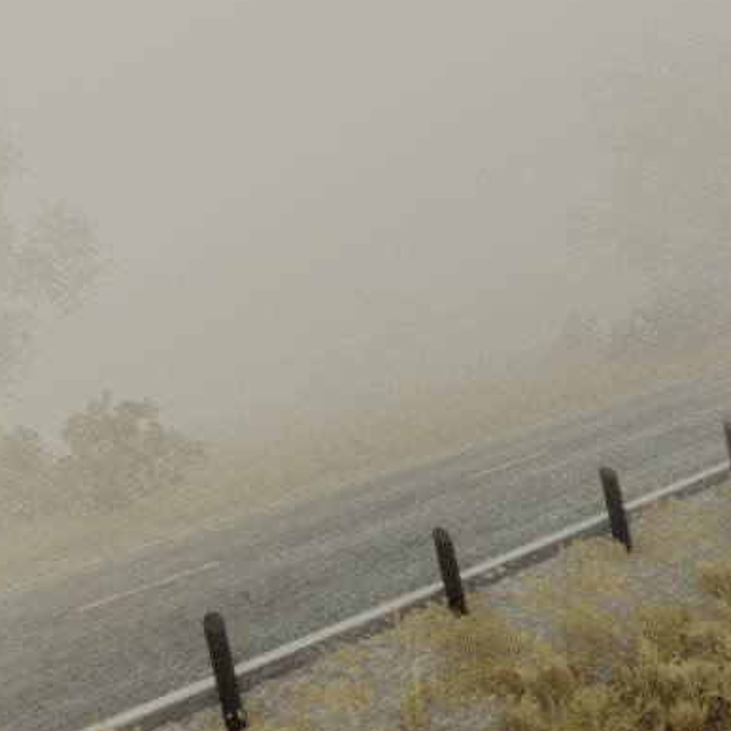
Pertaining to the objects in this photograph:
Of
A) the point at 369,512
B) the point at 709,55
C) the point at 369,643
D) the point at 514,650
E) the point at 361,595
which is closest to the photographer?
the point at 514,650

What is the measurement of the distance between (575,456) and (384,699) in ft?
26.6

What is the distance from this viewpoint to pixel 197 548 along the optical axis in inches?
428

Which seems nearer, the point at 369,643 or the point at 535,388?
the point at 369,643

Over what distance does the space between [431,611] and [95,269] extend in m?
19.6

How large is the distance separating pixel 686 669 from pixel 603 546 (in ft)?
11.7

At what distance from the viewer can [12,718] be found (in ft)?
18.8

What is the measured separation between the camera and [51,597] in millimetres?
9489

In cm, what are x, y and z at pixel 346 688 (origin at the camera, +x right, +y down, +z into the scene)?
(-19, 300, 551)

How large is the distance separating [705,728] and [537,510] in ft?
16.7

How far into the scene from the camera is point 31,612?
886 centimetres

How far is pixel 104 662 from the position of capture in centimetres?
667

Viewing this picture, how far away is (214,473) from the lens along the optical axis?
20.9 m

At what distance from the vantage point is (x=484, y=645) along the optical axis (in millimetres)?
5312

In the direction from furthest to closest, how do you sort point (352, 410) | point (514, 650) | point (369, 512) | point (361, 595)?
point (352, 410) > point (369, 512) > point (361, 595) > point (514, 650)

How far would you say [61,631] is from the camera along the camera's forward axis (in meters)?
7.78

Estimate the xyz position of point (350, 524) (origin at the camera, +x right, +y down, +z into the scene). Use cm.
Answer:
(-30, 280, 1048)

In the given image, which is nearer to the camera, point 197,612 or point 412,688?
point 412,688

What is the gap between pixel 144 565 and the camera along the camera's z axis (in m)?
10.4

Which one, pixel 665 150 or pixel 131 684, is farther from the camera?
pixel 665 150

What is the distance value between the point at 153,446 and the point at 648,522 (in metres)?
13.5

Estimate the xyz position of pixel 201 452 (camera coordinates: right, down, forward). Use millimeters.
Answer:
(-6667, 3558, 23649)
